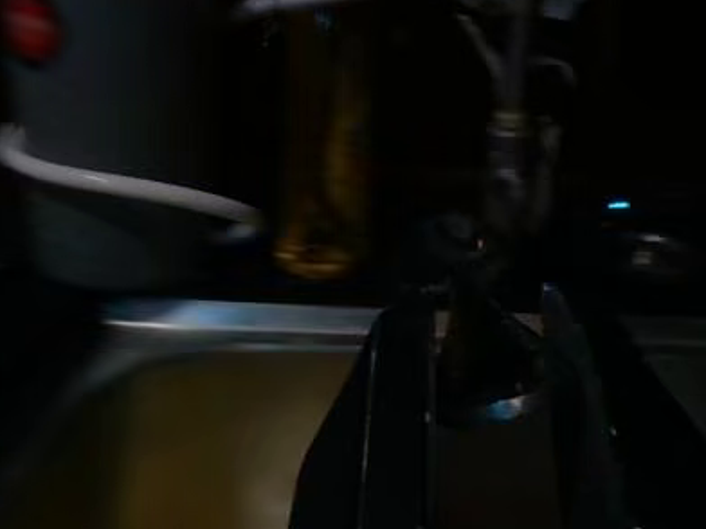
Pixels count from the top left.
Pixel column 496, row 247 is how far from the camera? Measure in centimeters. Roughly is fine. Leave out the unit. 47
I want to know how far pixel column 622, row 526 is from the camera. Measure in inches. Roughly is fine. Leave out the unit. 3
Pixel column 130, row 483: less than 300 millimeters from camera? no
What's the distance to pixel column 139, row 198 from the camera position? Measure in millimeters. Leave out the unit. 418
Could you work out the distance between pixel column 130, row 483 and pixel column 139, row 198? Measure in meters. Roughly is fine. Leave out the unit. 0.16
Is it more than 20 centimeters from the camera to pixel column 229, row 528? yes
